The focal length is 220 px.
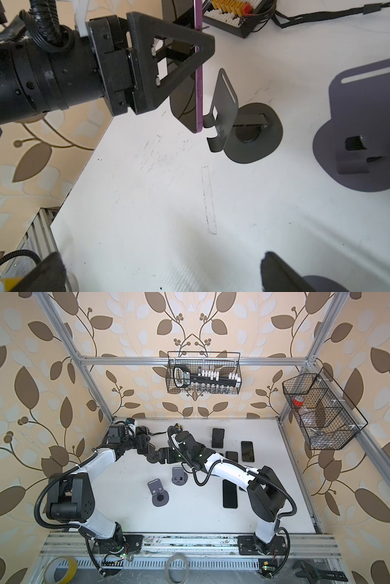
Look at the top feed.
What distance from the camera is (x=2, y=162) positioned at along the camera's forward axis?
0.426m

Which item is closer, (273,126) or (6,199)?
(273,126)

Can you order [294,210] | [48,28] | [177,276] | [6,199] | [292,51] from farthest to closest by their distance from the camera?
[6,199]
[292,51]
[177,276]
[294,210]
[48,28]

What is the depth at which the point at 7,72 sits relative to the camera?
0.137 meters

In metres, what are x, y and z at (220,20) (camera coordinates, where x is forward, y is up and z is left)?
(0.398, 0.213, -0.044)

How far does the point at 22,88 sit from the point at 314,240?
11.86 inches

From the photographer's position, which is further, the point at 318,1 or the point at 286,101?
the point at 318,1

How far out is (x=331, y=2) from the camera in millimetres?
328

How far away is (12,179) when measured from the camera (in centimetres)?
45.6

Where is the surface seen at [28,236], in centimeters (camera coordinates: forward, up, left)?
(51.6, -22.3, 43.7)

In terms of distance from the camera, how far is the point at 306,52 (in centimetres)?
32.1

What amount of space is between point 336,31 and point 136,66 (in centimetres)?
28.8

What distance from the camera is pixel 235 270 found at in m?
0.273

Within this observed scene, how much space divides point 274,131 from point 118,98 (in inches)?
8.52

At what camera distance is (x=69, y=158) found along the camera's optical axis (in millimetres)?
537

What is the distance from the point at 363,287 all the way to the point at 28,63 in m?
0.331

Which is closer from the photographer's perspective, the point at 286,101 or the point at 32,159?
the point at 286,101

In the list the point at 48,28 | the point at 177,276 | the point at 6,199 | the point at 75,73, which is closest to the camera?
the point at 48,28

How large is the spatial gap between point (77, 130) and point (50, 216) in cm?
22.8

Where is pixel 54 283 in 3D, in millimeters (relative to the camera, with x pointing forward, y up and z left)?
(81, -52, 57)

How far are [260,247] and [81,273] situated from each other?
33.7 cm

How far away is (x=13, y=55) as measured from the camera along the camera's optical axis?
0.456 ft

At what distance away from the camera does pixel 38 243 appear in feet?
1.593
